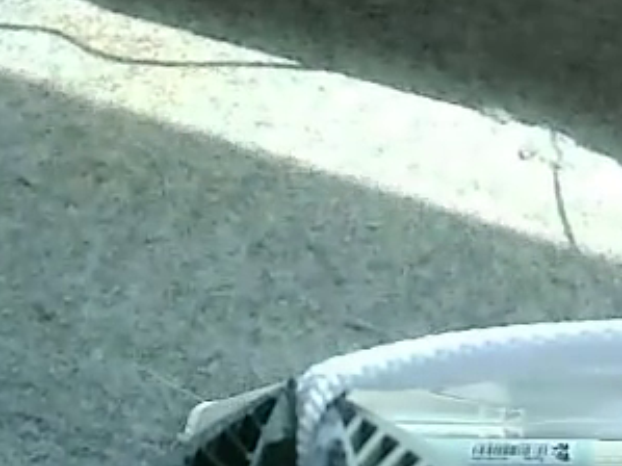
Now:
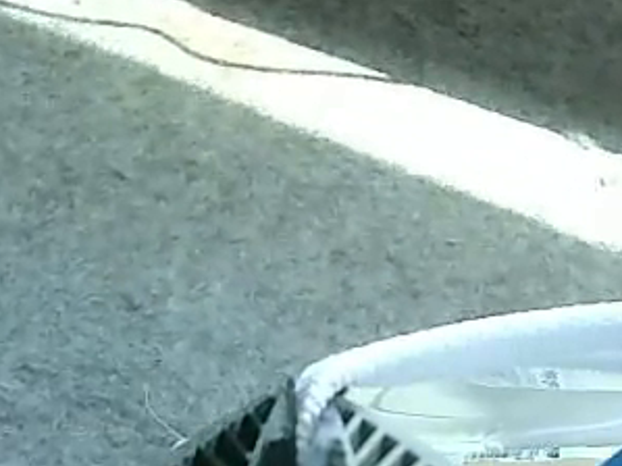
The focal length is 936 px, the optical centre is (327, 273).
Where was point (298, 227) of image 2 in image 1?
[214, 222]
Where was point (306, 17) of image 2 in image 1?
[211, 8]
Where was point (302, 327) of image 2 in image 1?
[224, 324]
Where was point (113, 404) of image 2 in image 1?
[30, 418]
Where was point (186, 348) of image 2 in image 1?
[104, 354]
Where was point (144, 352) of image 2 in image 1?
[60, 362]
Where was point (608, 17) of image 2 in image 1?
out of view
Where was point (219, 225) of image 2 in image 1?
[132, 226]
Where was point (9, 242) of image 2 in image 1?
out of view
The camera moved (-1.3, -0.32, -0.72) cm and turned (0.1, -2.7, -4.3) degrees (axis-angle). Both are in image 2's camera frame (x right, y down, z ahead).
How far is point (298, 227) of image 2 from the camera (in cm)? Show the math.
In image 1: (214, 222)
Lens distortion: small
With the camera's turn undone = (214, 222) rotated by (-0.1, 2.7, 4.3) degrees = (263, 217)
Parallax in x = 263 - 298 = -35 px
Pixels from centre = 263 - 327 = -64 px
Depth = (focal length × move right - pixels from centre × move ahead) / parallax = (936 × (-1.3) - (-64) × (-0.72)) / (-35) = (-1216.8 - 46.08) / (-35) = -1262.88 / (-35) = 36.1 cm
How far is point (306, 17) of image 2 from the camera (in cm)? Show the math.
In image 1: (211, 8)
Lens distortion: small
With the camera's turn undone = (211, 8) rotated by (-0.1, 2.7, 4.3) degrees = (276, 5)
Parallax in x = 276 - 306 = -30 px
Pixels from centre = 276 - 327 = -51 px
Depth = (focal length × move right - pixels from centre × move ahead) / parallax = (936 × (-1.3) - (-51) × (-0.72)) / (-30) = (-1216.8 - 36.72) / (-30) = -1253.52 / (-30) = 41.8 cm
